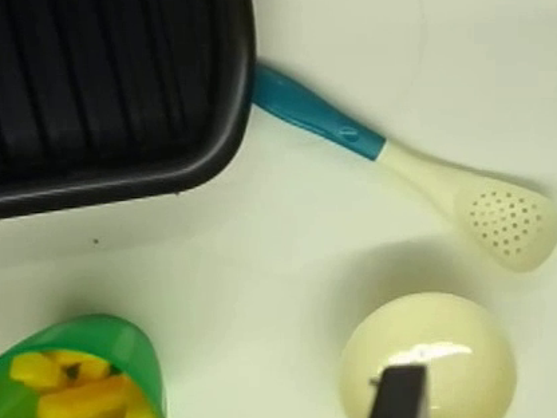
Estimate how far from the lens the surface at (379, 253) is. about 45.1 cm
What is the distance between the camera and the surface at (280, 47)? about 43.0 cm
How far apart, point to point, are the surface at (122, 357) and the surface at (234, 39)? about 13.3 cm
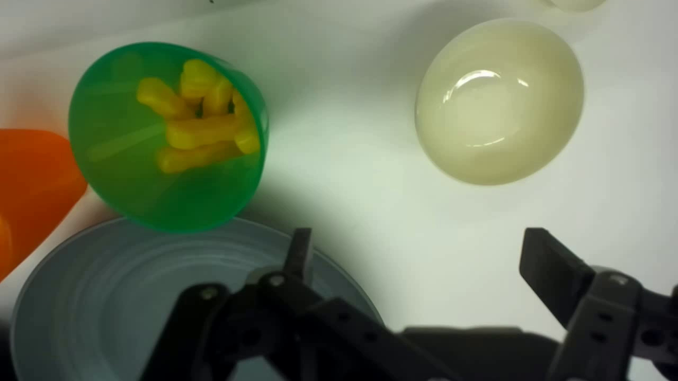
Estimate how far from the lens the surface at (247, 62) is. about 20.8 cm
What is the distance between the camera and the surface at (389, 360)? about 7.7 cm
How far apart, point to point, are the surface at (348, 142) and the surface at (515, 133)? about 9.5 cm
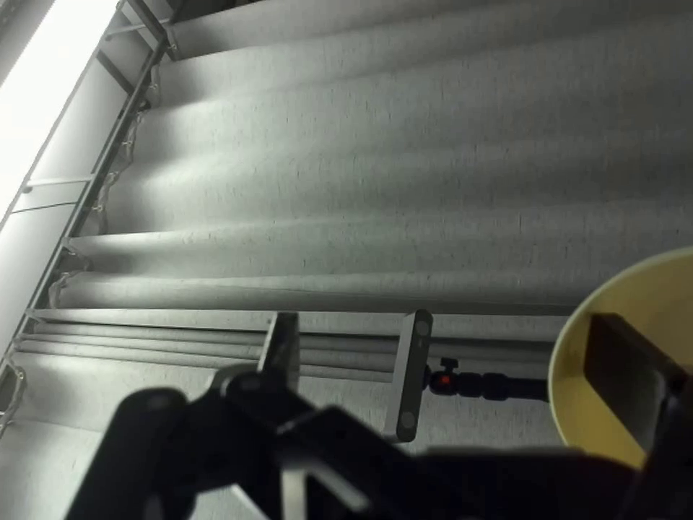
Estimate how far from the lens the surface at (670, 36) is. about 113.5 cm
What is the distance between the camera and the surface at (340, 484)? about 8.3 cm
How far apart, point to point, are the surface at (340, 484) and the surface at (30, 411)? about 166.9 cm
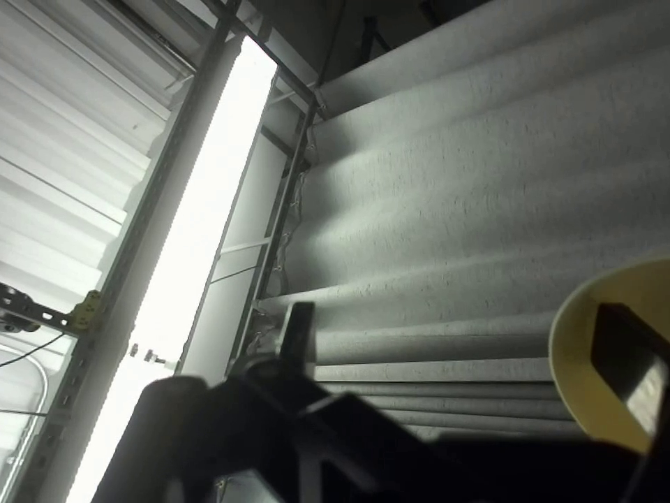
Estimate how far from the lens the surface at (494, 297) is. about 114.7 cm
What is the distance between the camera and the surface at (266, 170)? about 224.3 cm
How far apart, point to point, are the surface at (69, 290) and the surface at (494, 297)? about 140.9 cm
